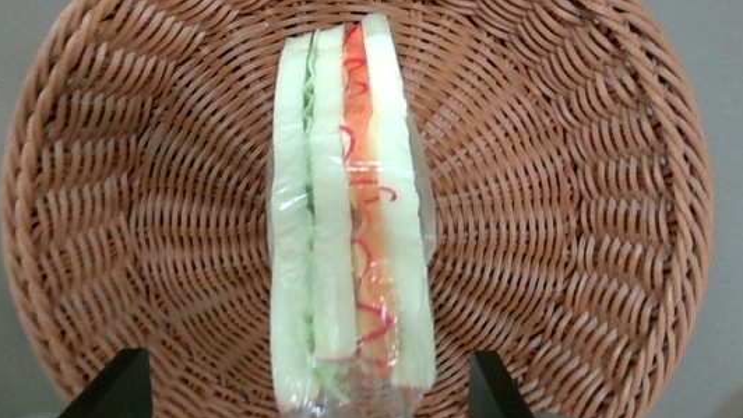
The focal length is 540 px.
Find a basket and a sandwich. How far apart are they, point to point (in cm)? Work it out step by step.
Basket: at (560, 193), depth ≈ 26.0 cm
Sandwich: at (351, 221), depth ≈ 17.1 cm
Offset in the image plane ≈ 10.1 cm
Depth offset = 26.0 - 17.1 = 8.9 cm
Total distance = √(offset in the image plane² + depth offset²) = √(10.1² + 8.9²) = 13.5 cm
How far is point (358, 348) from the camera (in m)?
0.15
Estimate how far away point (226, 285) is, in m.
0.27
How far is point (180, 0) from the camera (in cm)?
22.3
